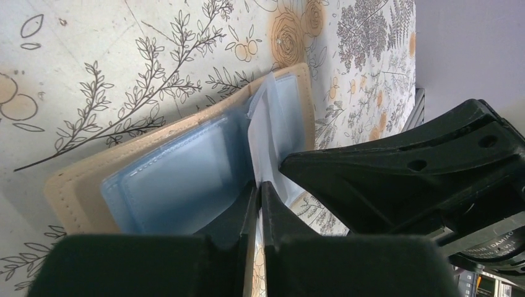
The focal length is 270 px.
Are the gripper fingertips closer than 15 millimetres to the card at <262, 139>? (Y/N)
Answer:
N.
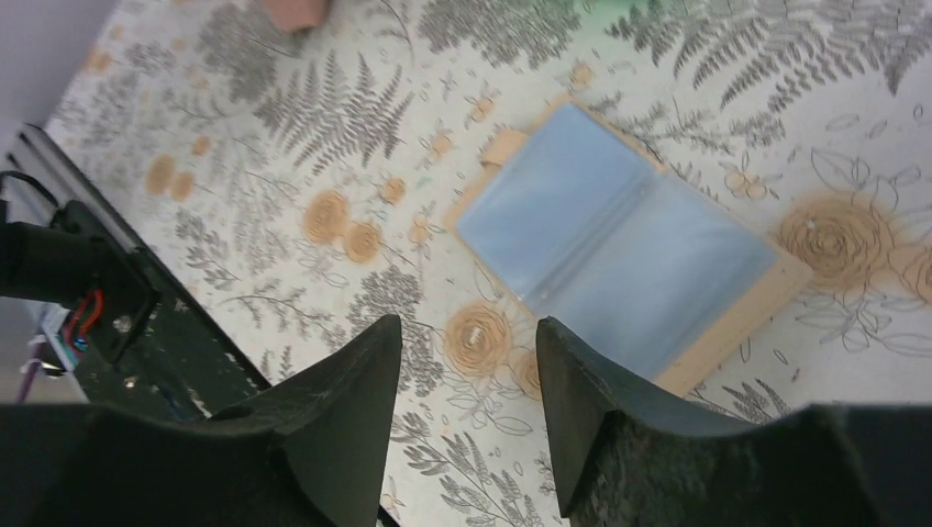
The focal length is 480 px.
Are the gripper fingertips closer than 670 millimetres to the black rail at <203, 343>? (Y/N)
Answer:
Y.
